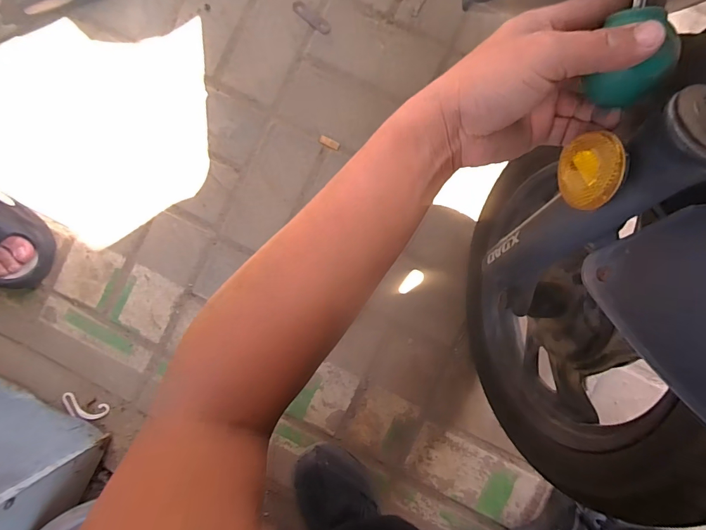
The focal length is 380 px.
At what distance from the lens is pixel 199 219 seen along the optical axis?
0.568m

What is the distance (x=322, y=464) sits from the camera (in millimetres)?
531

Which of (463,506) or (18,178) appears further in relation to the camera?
(18,178)

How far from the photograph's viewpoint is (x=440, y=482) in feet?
1.848

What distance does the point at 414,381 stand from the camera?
0.565 m

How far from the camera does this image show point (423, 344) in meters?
0.561

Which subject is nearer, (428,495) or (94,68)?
(428,495)

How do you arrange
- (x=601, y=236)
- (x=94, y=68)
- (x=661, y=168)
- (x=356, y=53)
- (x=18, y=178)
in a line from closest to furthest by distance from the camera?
(x=661, y=168) < (x=601, y=236) < (x=356, y=53) < (x=18, y=178) < (x=94, y=68)

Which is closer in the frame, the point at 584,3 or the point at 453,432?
the point at 584,3

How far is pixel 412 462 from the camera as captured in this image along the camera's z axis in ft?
1.853

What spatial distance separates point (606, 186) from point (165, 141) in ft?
3.351

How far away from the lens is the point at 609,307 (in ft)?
0.853

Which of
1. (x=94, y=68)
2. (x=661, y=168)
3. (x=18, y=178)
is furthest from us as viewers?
(x=94, y=68)

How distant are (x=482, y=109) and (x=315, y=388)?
46.4cm

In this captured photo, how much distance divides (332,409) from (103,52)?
818 millimetres

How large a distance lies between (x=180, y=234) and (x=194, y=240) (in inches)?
0.87

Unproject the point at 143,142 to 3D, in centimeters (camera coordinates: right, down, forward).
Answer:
(-50.7, -29.5, 92.5)

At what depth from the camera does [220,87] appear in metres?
0.569

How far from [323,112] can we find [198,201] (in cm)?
22.9

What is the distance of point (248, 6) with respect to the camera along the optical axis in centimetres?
56.9

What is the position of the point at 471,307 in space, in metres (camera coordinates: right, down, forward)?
(0.164, 0.059, 0.527)

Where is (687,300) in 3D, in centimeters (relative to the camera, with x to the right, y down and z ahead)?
(19.3, 2.1, 22.0)

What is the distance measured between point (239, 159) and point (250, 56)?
0.503 ft
